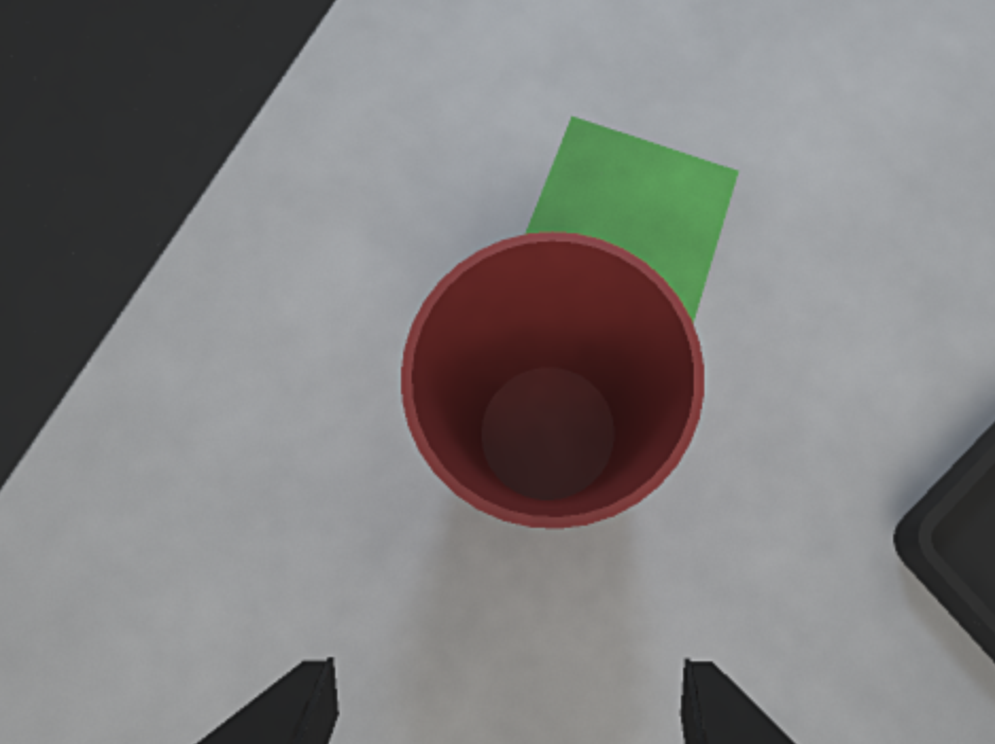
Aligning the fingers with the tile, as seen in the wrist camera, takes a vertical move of 1.3 inches up.
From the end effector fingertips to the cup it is 7.6 inches.
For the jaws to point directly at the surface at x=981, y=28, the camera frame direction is up.
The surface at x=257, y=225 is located 10.4 inches from the end effector's fingertips.
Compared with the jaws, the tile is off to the right.
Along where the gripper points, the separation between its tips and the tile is 9.6 inches.
